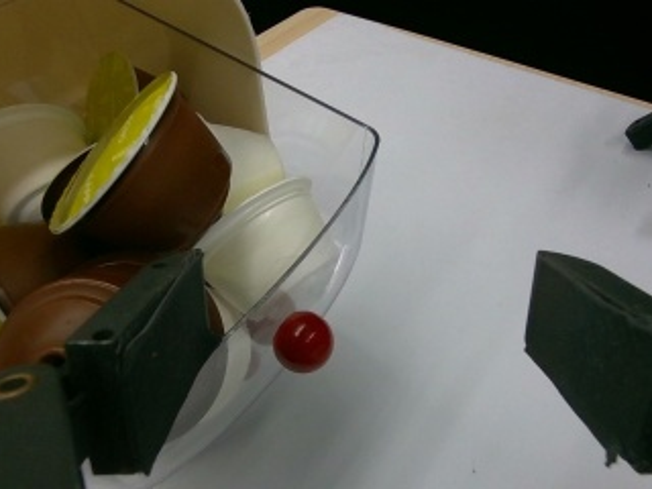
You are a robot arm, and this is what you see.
> Between the surface at (x=229, y=49) and the surface at (x=451, y=176), which is further from where the shot was taken? Tell me briefly.
The surface at (x=451, y=176) is deeper.
> At what distance from the camera does the surface at (x=636, y=145) appear, in mm? No need to be exact. Tell me briefly.
352mm, roughly.
> Tell which is farther away: the surface at (x=102, y=451) or the surface at (x=595, y=119). Tell me briefly.
Probably the surface at (x=595, y=119).
> Give me the range from the camera to the surface at (x=644, y=241). I need it in mm. No need to be exact. Tell me briefly.
299mm or so.
